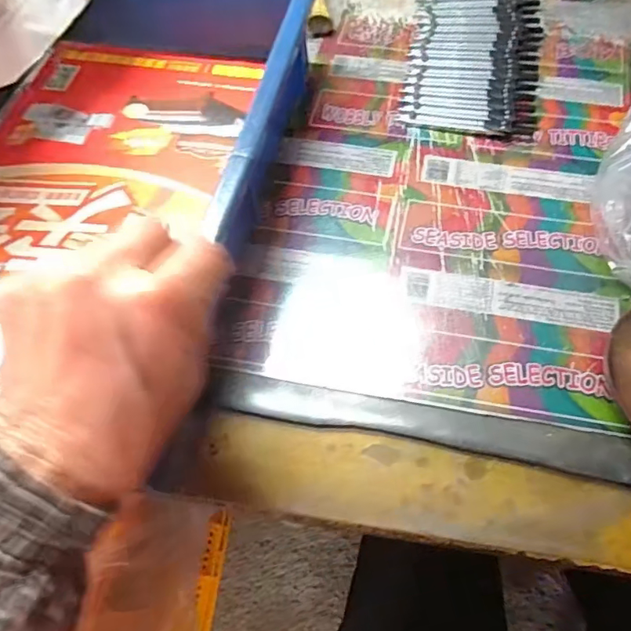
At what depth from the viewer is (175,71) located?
0.497 m

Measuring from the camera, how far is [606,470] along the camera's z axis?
268 mm

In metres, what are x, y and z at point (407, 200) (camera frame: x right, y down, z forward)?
(0.075, -0.090, 0.394)

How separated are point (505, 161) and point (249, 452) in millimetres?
307

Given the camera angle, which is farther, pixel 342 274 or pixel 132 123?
pixel 132 123

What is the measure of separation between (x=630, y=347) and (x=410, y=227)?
178 millimetres

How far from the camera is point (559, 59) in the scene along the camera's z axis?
0.460 meters

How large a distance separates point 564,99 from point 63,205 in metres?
0.430

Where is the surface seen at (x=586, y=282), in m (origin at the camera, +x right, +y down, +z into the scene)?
(0.198, -0.024, 0.340)

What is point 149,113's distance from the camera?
0.472 meters

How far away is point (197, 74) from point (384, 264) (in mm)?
269

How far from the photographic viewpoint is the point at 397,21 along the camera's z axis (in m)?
0.508

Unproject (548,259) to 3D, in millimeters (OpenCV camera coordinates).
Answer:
(174, -41, 352)

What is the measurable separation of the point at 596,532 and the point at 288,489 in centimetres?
17.9

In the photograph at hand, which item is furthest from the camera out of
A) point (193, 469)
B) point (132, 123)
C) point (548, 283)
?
point (132, 123)

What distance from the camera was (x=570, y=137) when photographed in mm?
409

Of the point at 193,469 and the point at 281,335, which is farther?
the point at 281,335

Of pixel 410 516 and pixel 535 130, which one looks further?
pixel 535 130

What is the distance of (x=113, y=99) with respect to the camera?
48.4cm

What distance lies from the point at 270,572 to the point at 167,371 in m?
0.796

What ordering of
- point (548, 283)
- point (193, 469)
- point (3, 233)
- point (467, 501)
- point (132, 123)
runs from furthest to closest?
point (132, 123)
point (3, 233)
point (548, 283)
point (193, 469)
point (467, 501)

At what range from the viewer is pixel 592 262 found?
345mm

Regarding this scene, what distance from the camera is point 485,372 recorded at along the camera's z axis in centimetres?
31.3
